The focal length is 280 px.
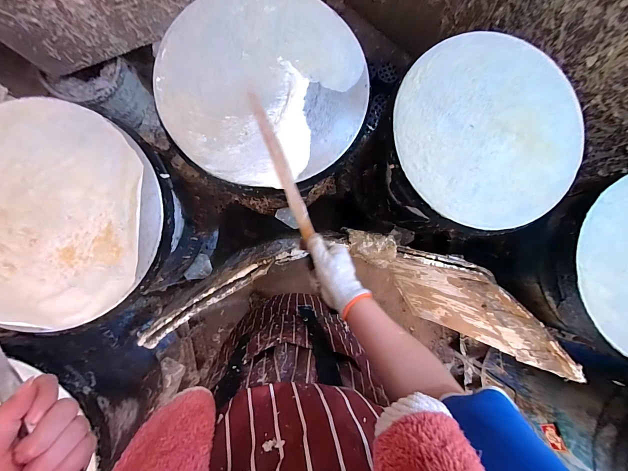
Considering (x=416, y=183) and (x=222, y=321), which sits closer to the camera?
(x=416, y=183)

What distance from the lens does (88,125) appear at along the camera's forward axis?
18.94 inches

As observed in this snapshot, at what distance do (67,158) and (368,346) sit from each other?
1.908ft

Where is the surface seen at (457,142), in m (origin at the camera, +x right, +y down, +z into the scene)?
(0.273, -0.178, 0.538)

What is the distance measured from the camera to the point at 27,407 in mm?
227

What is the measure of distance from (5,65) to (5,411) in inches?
69.31

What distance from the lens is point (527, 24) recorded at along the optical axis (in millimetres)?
992

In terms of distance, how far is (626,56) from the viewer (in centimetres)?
77.1

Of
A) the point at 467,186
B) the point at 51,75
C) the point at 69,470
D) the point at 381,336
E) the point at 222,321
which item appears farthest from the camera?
the point at 222,321

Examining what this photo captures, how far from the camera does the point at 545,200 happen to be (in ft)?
1.838

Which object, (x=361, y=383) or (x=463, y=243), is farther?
(x=463, y=243)

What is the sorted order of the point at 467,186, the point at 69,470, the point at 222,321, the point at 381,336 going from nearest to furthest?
the point at 69,470, the point at 381,336, the point at 467,186, the point at 222,321

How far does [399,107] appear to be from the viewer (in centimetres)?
53.7

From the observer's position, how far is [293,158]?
0.493 metres

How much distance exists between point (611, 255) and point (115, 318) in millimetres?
1148

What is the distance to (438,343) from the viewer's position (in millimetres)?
1417

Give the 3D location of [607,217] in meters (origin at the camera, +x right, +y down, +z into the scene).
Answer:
(0.565, -0.034, 0.542)

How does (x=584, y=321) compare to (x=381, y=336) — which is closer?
(x=381, y=336)

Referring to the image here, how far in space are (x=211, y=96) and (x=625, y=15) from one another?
3.564 feet

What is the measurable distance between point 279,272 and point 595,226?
110.2 centimetres

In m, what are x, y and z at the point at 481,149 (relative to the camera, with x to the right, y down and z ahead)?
(0.321, -0.164, 0.540)

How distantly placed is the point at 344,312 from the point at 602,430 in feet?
2.344

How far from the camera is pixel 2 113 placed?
1.562 ft
